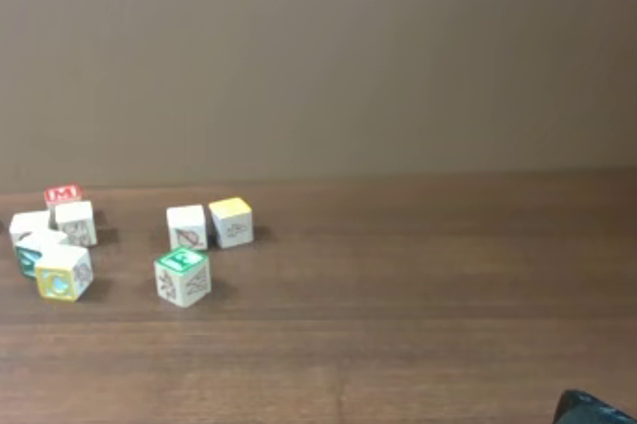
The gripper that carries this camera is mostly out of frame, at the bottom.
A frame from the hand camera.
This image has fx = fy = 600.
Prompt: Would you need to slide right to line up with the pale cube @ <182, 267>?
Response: no

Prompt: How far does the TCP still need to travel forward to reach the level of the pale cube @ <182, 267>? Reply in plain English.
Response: Looking down the gripper's axis, the fingertips are behind the pale cube @ <182, 267> by 30.1 cm.

